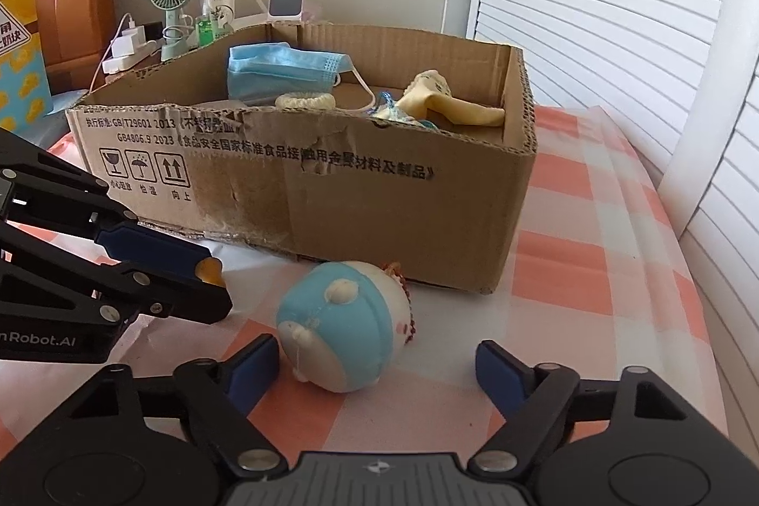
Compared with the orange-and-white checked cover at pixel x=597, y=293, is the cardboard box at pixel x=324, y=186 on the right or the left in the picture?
left
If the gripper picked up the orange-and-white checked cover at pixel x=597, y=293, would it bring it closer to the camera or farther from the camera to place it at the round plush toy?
closer
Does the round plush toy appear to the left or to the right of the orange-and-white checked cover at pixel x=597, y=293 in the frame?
left
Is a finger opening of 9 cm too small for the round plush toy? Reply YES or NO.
NO
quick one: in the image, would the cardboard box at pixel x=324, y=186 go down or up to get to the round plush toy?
down
